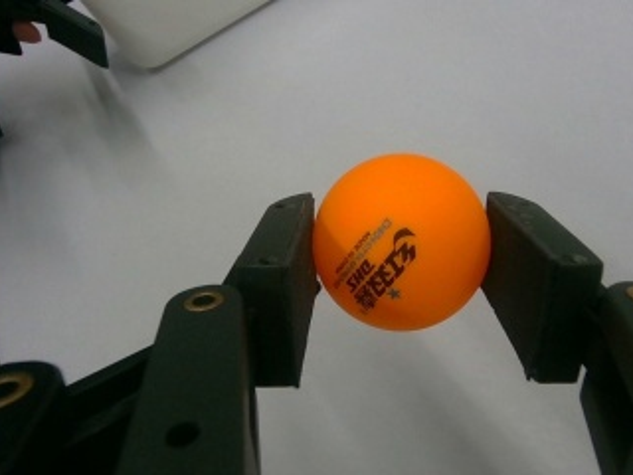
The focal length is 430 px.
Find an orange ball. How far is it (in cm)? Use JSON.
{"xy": [400, 238], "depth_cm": 8.6}
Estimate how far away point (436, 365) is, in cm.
15.9
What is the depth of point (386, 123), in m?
0.238
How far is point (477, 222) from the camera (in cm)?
9.4
